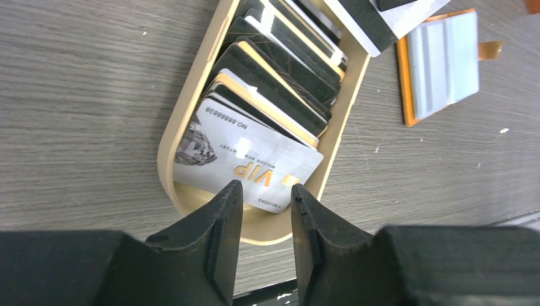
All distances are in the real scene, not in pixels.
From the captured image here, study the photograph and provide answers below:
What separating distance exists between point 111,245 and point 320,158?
157mm

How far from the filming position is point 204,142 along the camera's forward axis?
152 millimetres

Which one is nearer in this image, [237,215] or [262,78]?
[237,215]

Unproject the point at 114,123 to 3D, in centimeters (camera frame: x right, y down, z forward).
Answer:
(-8.8, -1.8, 15.5)

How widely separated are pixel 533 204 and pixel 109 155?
2.367 ft

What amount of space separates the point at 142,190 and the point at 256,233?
0.244ft

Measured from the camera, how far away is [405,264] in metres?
0.032

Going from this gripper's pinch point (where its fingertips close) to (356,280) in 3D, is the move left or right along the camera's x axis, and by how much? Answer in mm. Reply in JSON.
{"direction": "right", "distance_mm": 18}

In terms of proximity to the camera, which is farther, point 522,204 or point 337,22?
point 522,204

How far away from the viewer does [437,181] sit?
34.1cm

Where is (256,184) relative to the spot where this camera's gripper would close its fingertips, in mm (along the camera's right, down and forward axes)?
(-6, 1, 27)

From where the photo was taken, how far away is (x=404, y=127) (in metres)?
0.293

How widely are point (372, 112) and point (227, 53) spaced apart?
0.168 m

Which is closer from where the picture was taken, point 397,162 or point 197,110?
point 197,110

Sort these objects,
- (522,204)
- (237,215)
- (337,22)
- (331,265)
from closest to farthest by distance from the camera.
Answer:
(331,265), (237,215), (337,22), (522,204)

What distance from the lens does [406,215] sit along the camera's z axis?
315 millimetres

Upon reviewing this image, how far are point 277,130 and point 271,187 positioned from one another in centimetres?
3.8

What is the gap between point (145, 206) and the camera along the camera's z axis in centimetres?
16.9

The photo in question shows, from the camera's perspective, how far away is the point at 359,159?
263mm

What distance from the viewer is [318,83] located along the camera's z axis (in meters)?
0.185

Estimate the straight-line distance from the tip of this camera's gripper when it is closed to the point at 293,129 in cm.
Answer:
4.7

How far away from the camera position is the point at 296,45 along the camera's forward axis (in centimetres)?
17.8

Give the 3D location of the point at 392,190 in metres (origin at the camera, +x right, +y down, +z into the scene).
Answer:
(0.132, 0.039, 0.296)

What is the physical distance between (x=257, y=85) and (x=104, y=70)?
0.277 ft

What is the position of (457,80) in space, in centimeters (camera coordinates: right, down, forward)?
(21.5, -8.5, 31.2)

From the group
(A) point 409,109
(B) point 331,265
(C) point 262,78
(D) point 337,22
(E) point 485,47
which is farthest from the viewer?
(E) point 485,47

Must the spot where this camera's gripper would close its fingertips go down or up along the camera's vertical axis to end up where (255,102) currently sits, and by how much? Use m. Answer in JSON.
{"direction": "up", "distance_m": 0.048}
